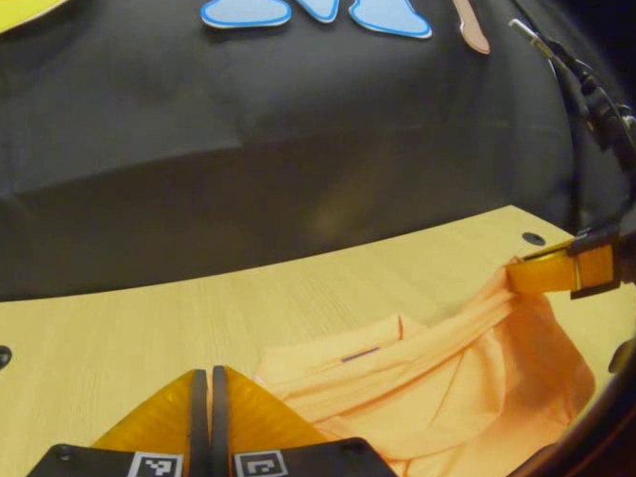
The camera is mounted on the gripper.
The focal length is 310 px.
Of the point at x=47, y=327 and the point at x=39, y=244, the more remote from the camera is the point at x=39, y=244.
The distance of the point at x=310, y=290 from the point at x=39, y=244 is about 369 mm.
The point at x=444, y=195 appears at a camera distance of 516 mm.
